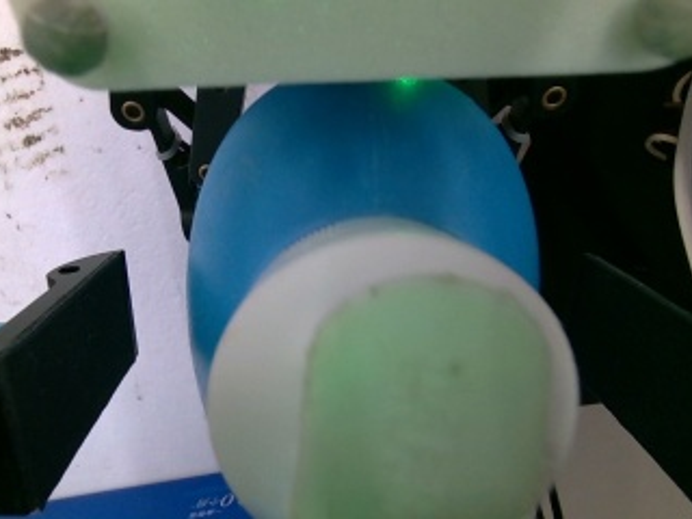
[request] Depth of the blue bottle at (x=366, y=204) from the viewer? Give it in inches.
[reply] Approximately 3 in.
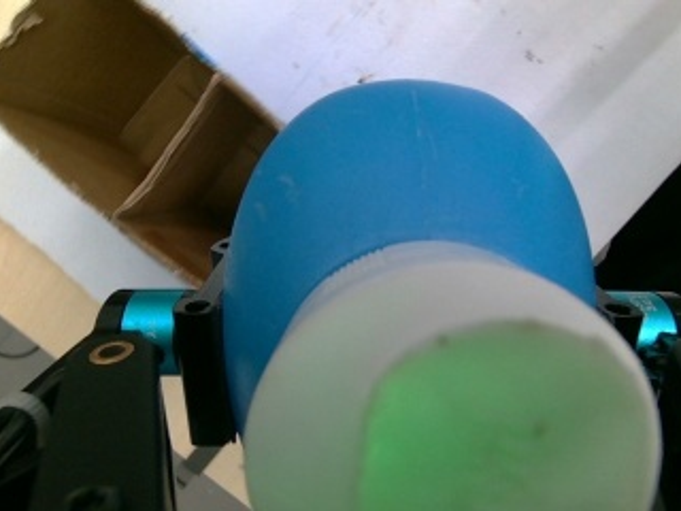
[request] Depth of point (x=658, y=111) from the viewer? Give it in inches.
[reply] Approximately 16 in.
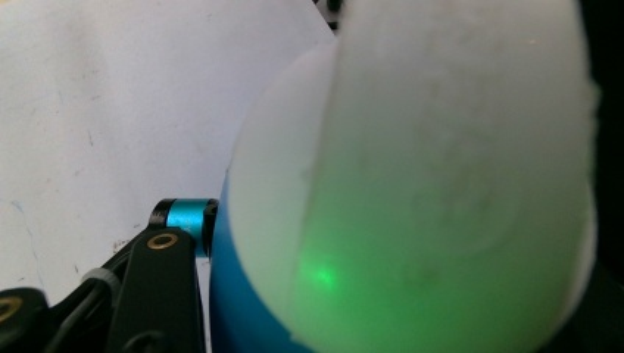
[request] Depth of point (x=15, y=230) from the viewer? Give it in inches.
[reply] Approximately 10 in.
